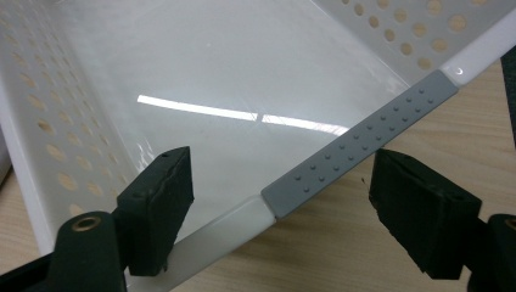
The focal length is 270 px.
Which of these two is further from the camera: the white perforated plastic basket at column 244, row 79, the grey dotted handle strip at column 312, row 175? the white perforated plastic basket
Along whichever side is longest, how long is the grey dotted handle strip at column 312, row 175? 3.4 in
